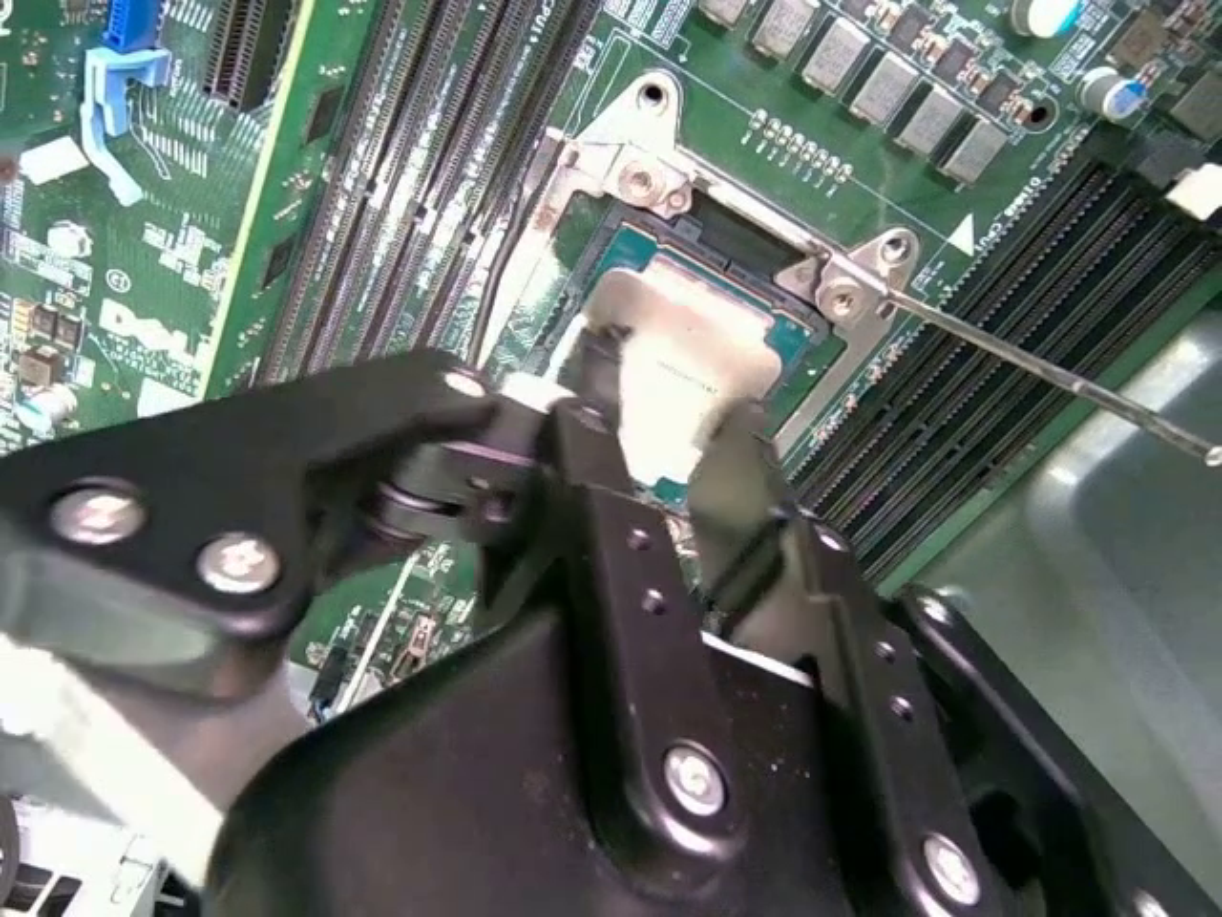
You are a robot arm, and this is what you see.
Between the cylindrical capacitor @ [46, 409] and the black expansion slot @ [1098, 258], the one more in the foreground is the black expansion slot.
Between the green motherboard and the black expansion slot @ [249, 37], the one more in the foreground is the black expansion slot.
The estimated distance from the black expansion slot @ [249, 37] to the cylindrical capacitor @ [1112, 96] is 15 cm.
